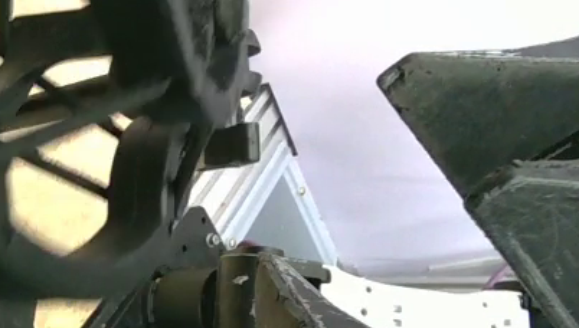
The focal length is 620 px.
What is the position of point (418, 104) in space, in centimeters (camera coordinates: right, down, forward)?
(3.5, -1.7, 18.2)

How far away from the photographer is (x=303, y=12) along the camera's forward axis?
0.66 metres

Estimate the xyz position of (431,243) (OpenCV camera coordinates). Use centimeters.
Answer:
(16.5, 9.6, 78.1)

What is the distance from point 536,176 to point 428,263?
0.68 m

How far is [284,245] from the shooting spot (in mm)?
730

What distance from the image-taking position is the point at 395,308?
489 mm

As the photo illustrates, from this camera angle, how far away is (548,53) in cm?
19.3

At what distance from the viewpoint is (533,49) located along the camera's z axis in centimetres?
19.4

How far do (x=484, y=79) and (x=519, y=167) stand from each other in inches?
1.86

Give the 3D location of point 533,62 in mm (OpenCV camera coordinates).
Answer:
(67, -29, 188)

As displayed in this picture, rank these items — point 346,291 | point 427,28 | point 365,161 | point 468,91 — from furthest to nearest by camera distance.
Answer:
point 365,161
point 427,28
point 346,291
point 468,91

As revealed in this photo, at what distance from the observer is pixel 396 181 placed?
74.5cm

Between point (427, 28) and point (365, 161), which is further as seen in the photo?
point (365, 161)

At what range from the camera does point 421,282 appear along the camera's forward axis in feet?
2.70

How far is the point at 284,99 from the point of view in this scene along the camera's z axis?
0.73 metres

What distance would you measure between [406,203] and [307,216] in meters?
0.12

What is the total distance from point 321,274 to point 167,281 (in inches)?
5.31

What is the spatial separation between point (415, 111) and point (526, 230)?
50mm

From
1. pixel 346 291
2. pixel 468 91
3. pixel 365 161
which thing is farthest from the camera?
pixel 365 161

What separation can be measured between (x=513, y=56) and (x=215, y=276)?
34.7 centimetres

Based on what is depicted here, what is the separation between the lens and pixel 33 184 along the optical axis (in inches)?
16.85

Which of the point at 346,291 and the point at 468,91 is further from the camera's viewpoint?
the point at 346,291
